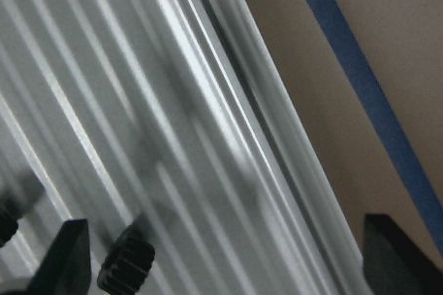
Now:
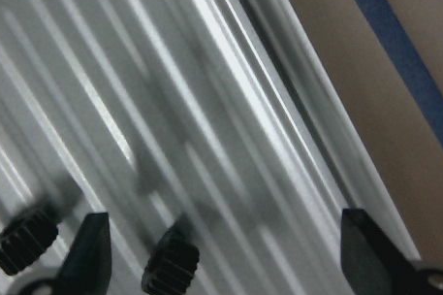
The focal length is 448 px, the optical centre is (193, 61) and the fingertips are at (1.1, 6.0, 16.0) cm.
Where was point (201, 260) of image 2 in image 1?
[157, 259]
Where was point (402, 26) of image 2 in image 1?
[358, 43]
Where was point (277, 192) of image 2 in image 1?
[233, 194]
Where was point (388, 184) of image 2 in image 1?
[337, 191]
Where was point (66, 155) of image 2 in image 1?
[30, 152]
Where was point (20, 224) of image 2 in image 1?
out of view
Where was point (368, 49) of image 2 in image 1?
[325, 64]
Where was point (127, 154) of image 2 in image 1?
[90, 154]
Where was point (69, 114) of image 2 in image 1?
[34, 112]
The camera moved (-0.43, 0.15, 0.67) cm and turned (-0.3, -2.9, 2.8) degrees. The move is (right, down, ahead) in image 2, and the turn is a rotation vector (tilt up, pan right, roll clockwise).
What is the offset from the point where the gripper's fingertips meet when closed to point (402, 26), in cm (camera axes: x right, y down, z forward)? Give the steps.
Same point in image 1: (358, 43)
Lens distortion: small
Without the rotation = (358, 43) rotated by (0.3, 2.9, -2.8) degrees = (383, 31)
Shift in x = 383 − 402 = -19 px
Pixels from centre = 383 − 193 = 190 px
Depth = (focal length × move right − pixels from centre × move ahead) / shift = (448 × (-0.43) − 190 × 0.67) / (-19) = (-192.64 − 127.3) / (-19) = -319.94 / (-19) = 16.8 cm
Right of the camera = (x − centre x) × depth / focal length = (402 − 193) × 16.8 / 448 = 7.8 cm
Down from the camera = (y − centre y) × depth / focal length = (26 − 61) × 16.8 / 448 = -1.3 cm
From the fingertips = (right, down, depth) − fingertips = (7.8, -1.3, 16.8) − (1.1, 6.0, 16.0) = (6.7, -7.3, 0.8) cm
Would the fingertips close on that exact spot? no
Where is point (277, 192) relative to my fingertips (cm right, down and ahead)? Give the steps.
Same point in image 1: (233, 194)
Lens distortion: small
Without the rotation = (233, 194) rotated by (0.3, 2.9, -2.8) degrees = (262, 190)
Shift in x = 262 − 277 = -15 px
Pixels from centre = 262 − 193 = 69 px
Depth = (focal length × move right − pixels from centre × move ahead) / shift = (448 × (-0.43) − 69 × 0.67) / (-15) = (-192.64 − 46.23) / (-15) = -238.87 / (-15) = 15.9 cm
Right of the camera = (x − centre x) × depth / focal length = (277 − 193) × 15.9 / 448 = 3.0 cm
Down from the camera = (y − centre y) × depth / focal length = (192 − 61) × 15.9 / 448 = 4.6 cm
From the fingertips = (right, down, depth) − fingertips = (3.0, 4.6, 15.9) − (1.1, 6.0, 16.0) = (1.9, -1.4, -0.1) cm
Would the fingertips close on that exact spot? maybe
